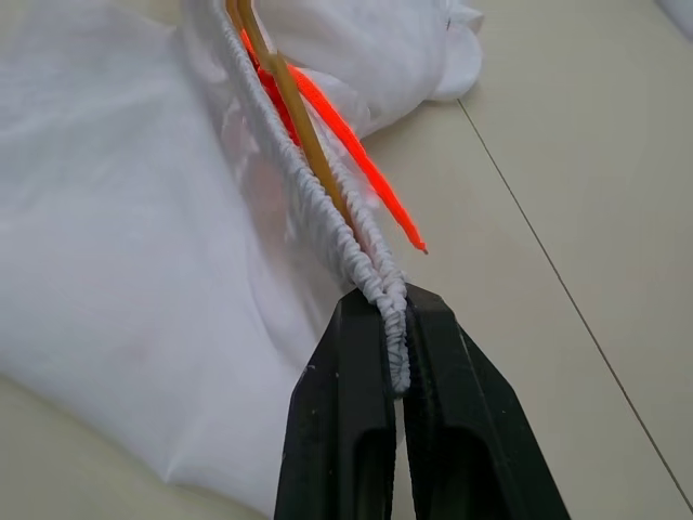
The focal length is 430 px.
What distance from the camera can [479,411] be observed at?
0.060 m

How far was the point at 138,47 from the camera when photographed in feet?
0.859

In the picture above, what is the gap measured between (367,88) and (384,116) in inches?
0.88

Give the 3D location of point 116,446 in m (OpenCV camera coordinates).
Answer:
(-0.094, 0.078, 0.177)

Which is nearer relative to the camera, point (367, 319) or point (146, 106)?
point (367, 319)

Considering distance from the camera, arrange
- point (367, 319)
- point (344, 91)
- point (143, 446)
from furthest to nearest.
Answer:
point (344, 91) → point (143, 446) → point (367, 319)

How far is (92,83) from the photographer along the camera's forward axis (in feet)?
0.810

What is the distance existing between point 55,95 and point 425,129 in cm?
23.5

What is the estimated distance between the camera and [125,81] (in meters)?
0.251

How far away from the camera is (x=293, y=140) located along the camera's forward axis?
0.109 meters

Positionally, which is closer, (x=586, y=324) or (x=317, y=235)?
(x=317, y=235)

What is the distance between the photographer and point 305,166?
0.102m

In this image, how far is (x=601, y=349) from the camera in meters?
0.278

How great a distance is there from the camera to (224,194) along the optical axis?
0.213 metres

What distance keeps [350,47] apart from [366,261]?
0.244m

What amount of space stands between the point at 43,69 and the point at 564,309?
352 millimetres

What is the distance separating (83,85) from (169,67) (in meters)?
0.051

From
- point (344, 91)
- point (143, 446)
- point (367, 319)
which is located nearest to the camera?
point (367, 319)

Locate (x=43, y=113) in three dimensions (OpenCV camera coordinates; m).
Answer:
(-0.162, -0.080, 0.230)

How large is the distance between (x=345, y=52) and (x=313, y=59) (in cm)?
2.2

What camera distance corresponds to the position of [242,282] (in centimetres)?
19.9

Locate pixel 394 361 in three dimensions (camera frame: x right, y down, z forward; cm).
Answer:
(0.9, 1.7, 7.3)
